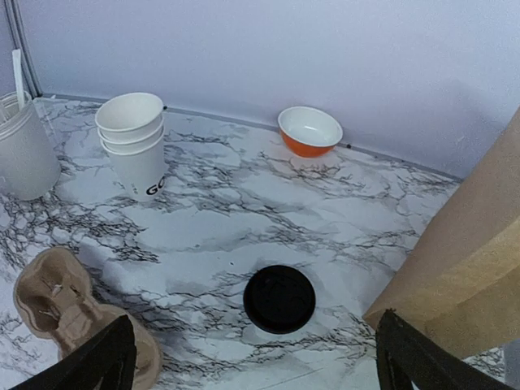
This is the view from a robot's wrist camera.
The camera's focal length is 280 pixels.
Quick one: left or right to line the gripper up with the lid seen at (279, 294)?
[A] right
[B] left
[A]
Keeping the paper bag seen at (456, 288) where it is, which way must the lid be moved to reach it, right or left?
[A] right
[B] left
[A]
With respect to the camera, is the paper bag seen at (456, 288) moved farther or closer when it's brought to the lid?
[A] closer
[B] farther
[B]
